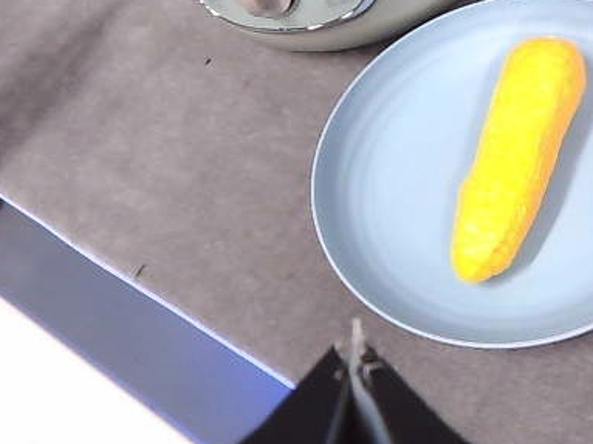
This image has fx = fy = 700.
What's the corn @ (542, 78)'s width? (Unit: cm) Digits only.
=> 3.6
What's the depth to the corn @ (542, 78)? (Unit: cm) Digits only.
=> 33.3
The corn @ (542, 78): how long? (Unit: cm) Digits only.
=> 12.7
